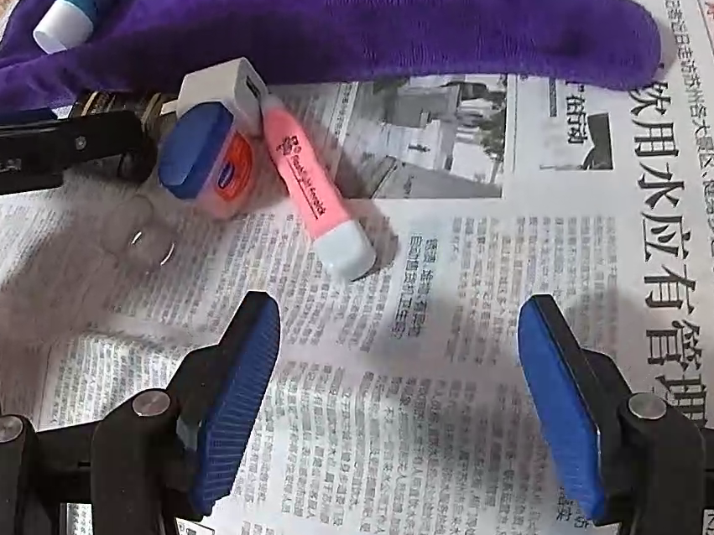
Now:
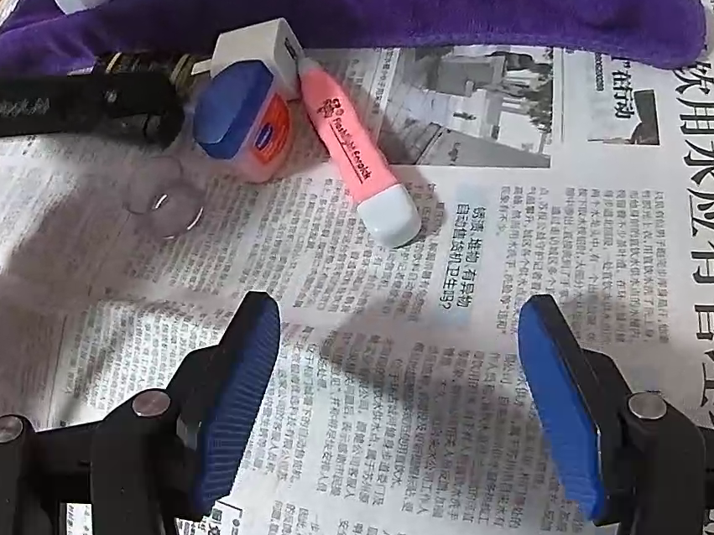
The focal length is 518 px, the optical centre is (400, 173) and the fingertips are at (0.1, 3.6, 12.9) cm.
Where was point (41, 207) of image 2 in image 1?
[27, 244]
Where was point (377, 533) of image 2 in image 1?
out of view
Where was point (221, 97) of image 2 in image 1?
[184, 139]
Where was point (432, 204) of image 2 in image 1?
[386, 236]
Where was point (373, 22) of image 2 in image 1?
[332, 57]
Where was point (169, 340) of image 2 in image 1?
[142, 370]
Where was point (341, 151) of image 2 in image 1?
[298, 188]
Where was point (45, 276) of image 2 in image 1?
[32, 309]
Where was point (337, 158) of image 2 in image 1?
[295, 195]
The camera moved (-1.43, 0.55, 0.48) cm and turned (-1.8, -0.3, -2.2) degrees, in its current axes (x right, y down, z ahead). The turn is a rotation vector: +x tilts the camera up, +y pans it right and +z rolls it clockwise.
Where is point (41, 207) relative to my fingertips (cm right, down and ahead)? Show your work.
In image 1: (27, 244)
Lens distortion: too large to triangulate
Depth ~ 20.9 cm
Right of the camera ~ -17.6 cm
Down from the camera ~ 1.7 cm
From the fingertips = (right, down, depth) - fingertips = (-17.6, 1.7, 20.9) - (0.1, 3.6, 12.9) = (-17.7, -1.9, 8.0) cm
Between the fingers? no
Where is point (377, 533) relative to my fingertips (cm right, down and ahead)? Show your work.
In image 1: out of view, so can't triangulate
Depth ~ 11.2 cm
Right of the camera ~ -0.6 cm
Down from the camera ~ 9.5 cm
From the fingertips = (right, down, depth) - fingertips = (-0.6, 9.5, 11.2) - (0.1, 3.6, 12.9) = (-0.7, 5.9, -1.7) cm
Between the fingers? no
